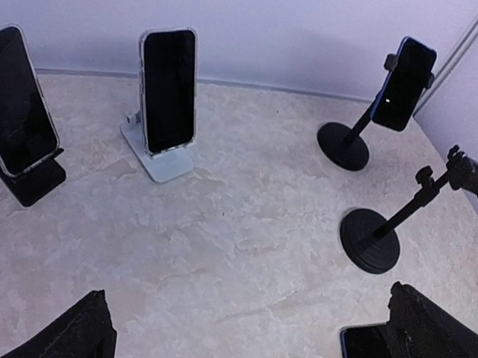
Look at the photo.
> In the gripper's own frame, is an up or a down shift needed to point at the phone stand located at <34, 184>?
down
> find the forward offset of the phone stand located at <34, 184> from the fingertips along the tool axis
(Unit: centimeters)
22.1
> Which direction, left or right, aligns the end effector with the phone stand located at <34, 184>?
left
